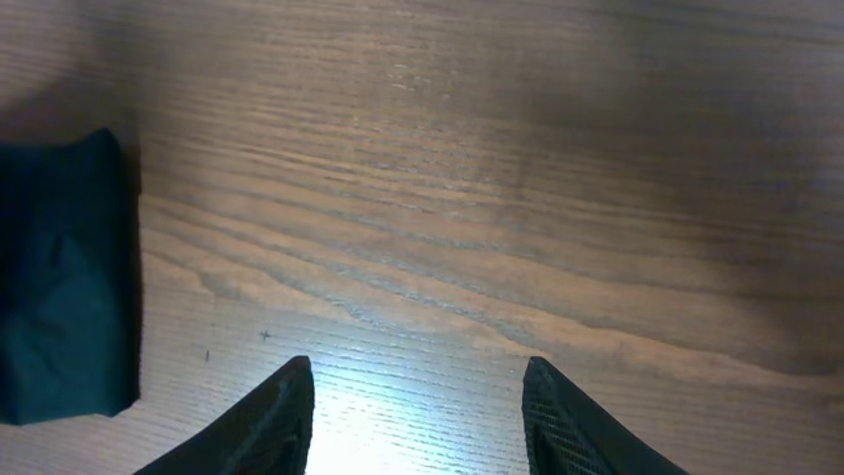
Estimate how far the dark garment at (60, 310) sits to the left or right of the gripper tips. Reply in plain English. 217 mm left, roughly.
How far to go forward till I'm level with the dark garment at (60, 310)? Reply in plain English. Approx. 140 mm.
